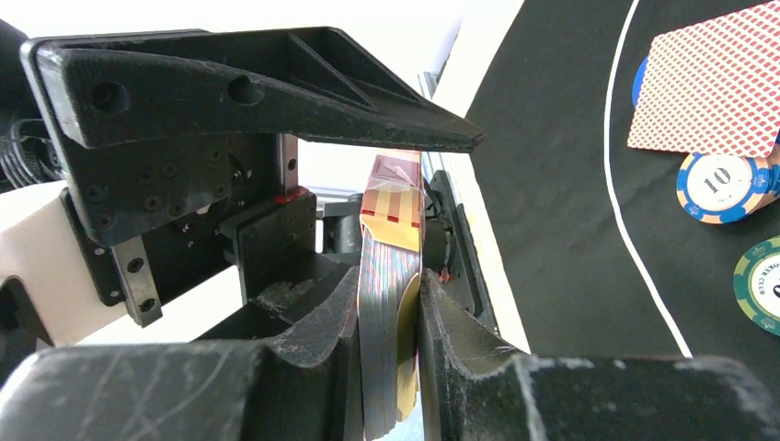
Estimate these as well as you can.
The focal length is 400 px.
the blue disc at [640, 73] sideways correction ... right by 15 cm
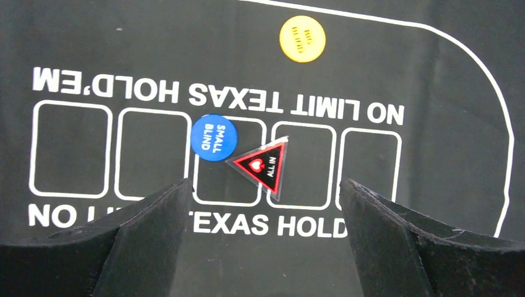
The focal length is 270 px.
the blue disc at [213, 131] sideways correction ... left by 5 cm
